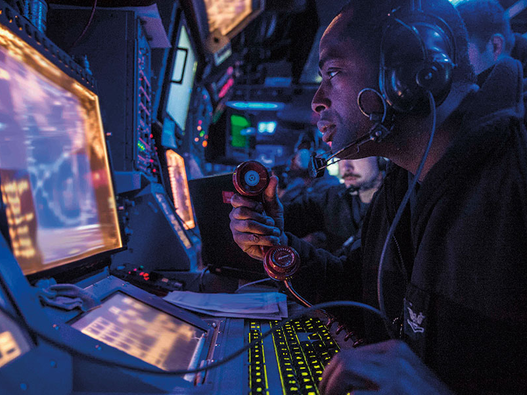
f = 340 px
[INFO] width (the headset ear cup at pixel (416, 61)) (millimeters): 88
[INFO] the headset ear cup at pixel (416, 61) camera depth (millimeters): 409
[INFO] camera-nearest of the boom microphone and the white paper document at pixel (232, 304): boom microphone
